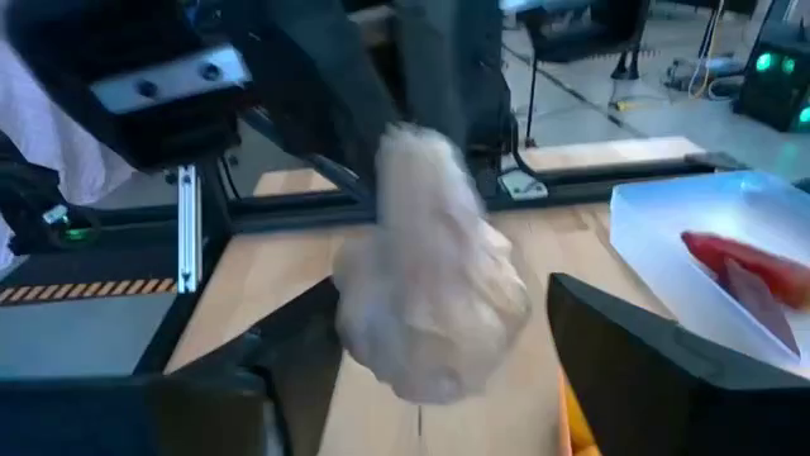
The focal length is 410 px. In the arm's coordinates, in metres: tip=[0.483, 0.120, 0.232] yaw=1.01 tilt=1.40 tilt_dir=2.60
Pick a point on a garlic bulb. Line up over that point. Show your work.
Garlic bulb: at (430, 285)
Going straight down, the gripper lands at: (445, 297)
Gap right in the picture ≈ -0.003 m
Gap up in the picture ≈ -0.015 m, ignoring height (the point only appears above the landing spot because of the viewpoint)
Picture right, in the arm's axes = (cos(yaw), sin(yaw)) = (cos(1.01), sin(1.01)) = (0.532, 0.847)
Picture up, in the arm's axes = (-sin(yaw), cos(yaw)) = (-0.847, 0.532)
Move = gap right · picture right + gap up · picture up = -0.003 · (0.532, 0.847) + (-0.015) · (-0.847, 0.532) = (0.011, -0.011) m
New position = tip + move = (0.483, 0.120) + (0.011, -0.011) = (0.494, 0.109) m
Distance to move = √(0.011² + (-0.011)²) = 0.016 m
Already lined up (within 0.02 m)? 0.016 < 0.02, so yes
